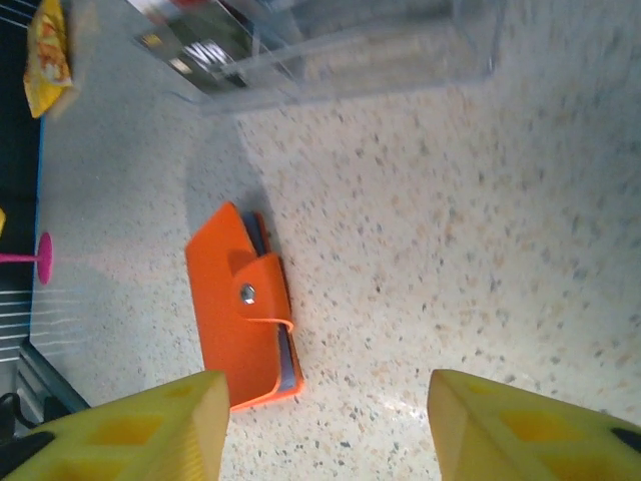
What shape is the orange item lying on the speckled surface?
It is roughly rectangular.

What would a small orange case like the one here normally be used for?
Holding cards

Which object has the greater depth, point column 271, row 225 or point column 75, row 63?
Point column 75, row 63.

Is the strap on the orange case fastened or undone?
The strap is fastened.

